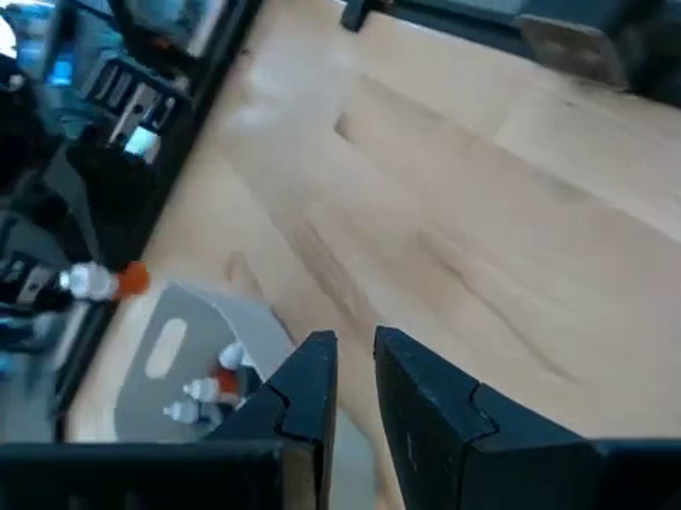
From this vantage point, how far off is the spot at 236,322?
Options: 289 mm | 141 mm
289 mm
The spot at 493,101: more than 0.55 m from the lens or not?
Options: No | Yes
No
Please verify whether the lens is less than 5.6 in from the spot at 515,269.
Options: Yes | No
No
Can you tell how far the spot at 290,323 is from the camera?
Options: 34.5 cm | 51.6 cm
34.5 cm
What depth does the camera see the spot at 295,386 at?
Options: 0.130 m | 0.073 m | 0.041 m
0.073 m
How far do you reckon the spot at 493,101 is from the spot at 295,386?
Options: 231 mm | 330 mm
231 mm
